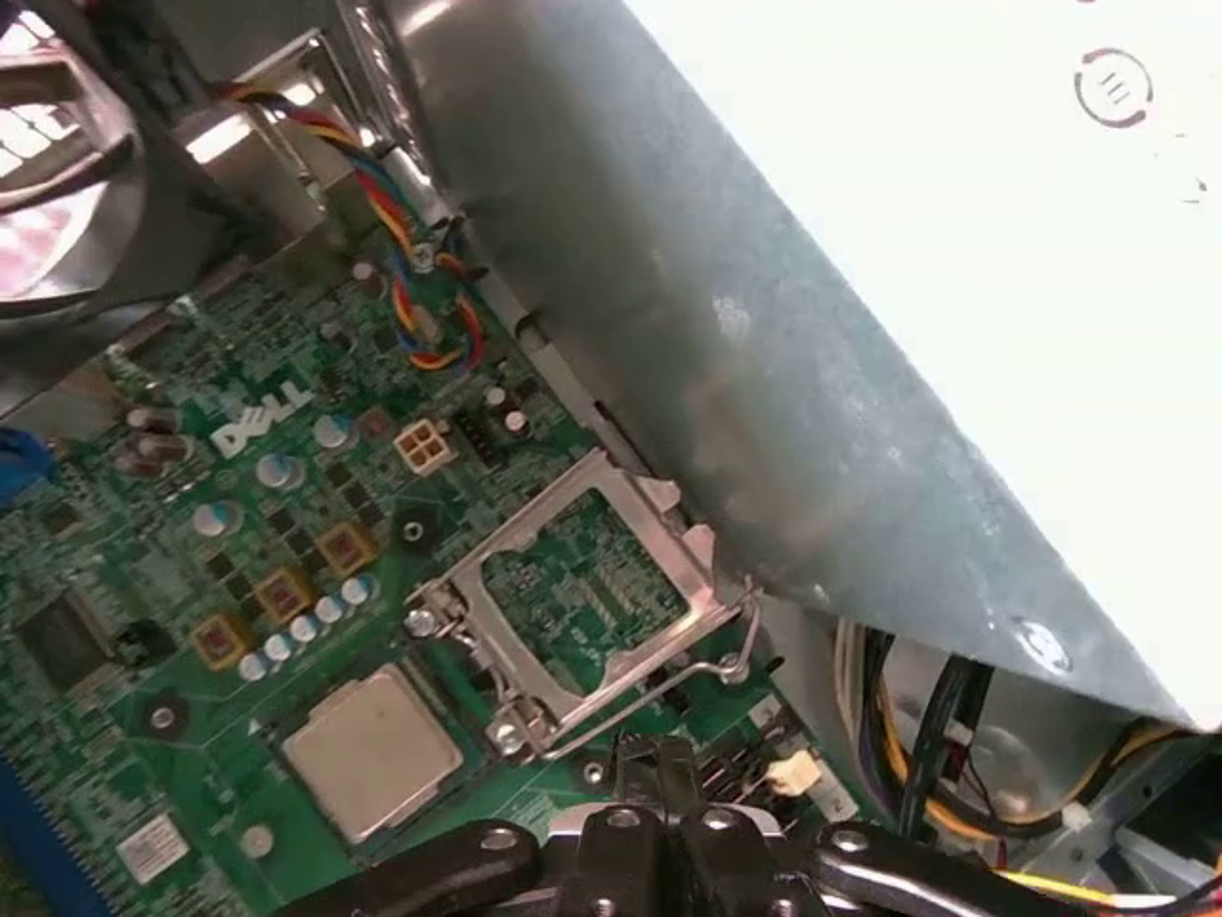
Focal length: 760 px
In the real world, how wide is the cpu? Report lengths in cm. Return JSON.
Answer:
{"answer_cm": 3.4}
